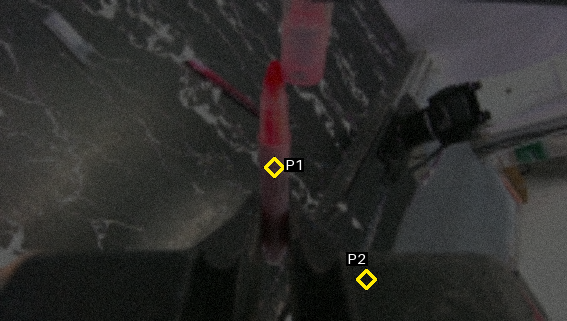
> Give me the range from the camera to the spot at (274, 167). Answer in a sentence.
The estimated depth of the spot at (274, 167) from the camera is 101 millimeters.
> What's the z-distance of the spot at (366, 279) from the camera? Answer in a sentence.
The distance between the lens and the spot at (366, 279) is 32 millimeters.
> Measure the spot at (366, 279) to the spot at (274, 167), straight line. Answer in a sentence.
The estimated distance from the spot at (274, 167) to the spot at (366, 279) is 71 millimeters.
